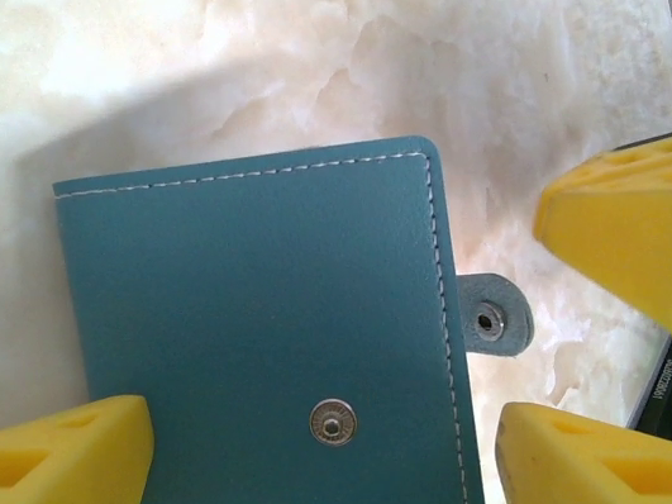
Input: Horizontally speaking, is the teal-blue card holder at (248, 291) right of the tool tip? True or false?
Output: false
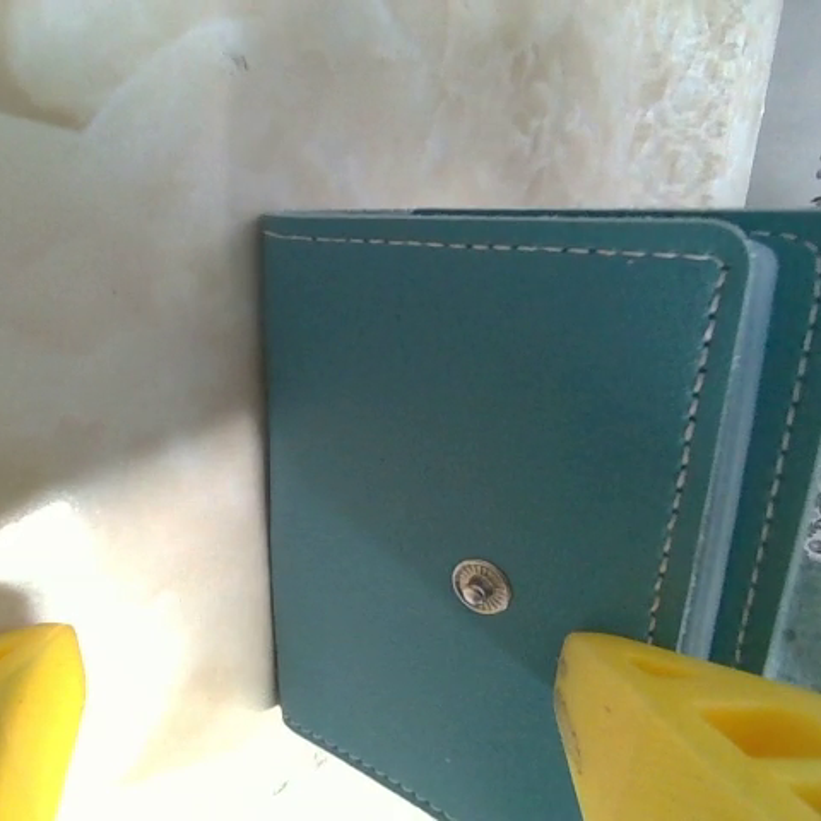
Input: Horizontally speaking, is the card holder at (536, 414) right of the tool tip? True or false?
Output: true
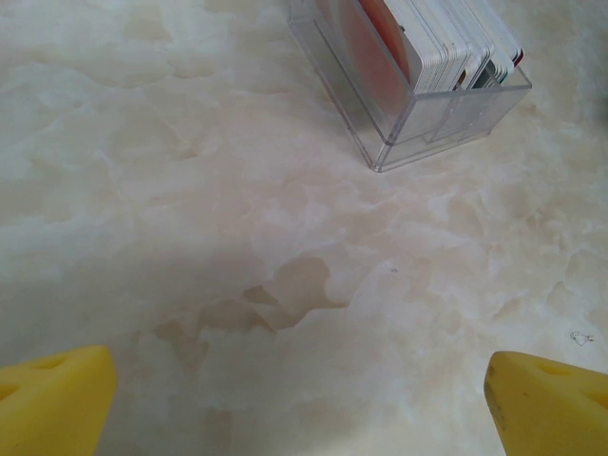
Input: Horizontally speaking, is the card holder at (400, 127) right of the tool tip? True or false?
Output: true
